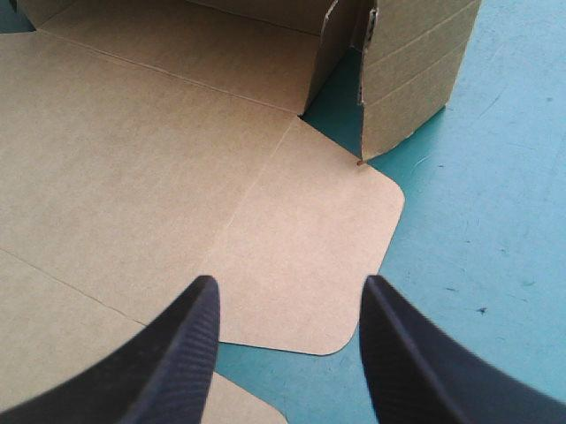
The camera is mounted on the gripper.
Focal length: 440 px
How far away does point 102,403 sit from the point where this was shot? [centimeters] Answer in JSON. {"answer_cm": 6.4}
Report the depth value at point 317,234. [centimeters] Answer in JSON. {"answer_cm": 27.8}
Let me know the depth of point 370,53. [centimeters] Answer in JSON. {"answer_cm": 22.7}
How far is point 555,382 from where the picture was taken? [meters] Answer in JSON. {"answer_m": 0.226}
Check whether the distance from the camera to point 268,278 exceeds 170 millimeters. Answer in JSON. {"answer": true}
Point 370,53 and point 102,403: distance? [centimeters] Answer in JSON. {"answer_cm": 20.6}
